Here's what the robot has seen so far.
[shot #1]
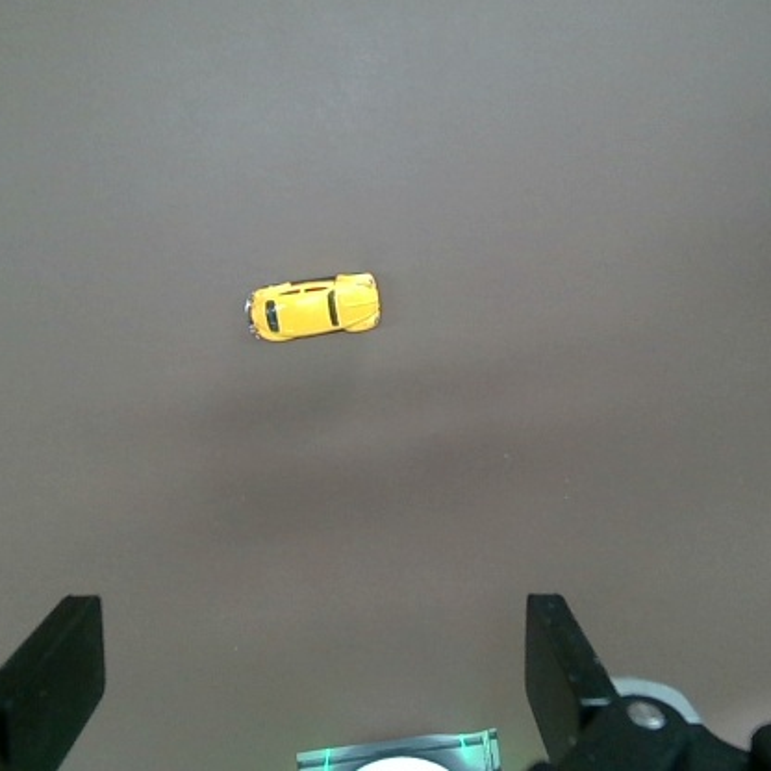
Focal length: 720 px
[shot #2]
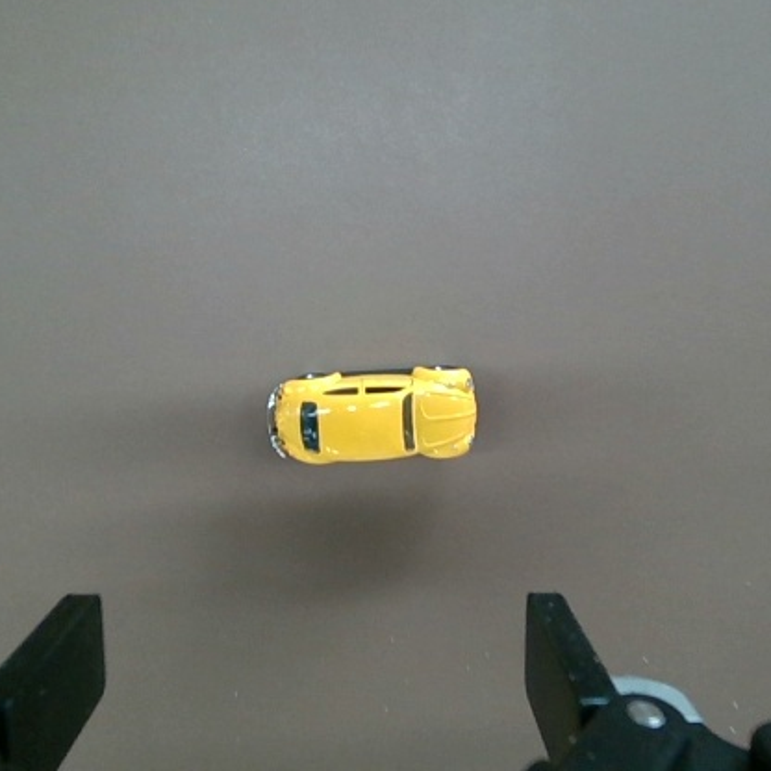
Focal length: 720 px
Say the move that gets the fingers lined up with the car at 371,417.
The offset is 1.5 centimeters right and 0.3 centimeters up.

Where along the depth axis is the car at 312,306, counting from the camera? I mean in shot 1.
I'd estimate 58.0 centimeters.

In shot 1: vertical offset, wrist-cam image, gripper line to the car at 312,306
Estimate: 4.8 centimeters up.

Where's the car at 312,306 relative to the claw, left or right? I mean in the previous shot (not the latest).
For the car at 312,306, it's left.

